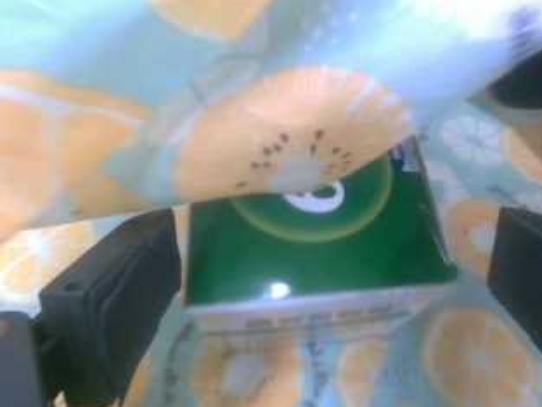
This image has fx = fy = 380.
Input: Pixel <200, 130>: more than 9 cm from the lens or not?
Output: No.
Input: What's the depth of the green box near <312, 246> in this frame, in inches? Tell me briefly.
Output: Measured from the camera, the green box near <312, 246> is 4.2 in away.
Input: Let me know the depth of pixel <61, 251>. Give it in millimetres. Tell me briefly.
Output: Pixel <61, 251> sits 181 mm from the camera.
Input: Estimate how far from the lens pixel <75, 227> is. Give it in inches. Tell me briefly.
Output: The estimated depth of pixel <75, 227> from the camera is 7.4 in.
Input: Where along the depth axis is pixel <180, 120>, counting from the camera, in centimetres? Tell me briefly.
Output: From the lens, pixel <180, 120> is about 6.9 cm away.
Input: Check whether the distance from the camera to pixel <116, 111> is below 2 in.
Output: No.
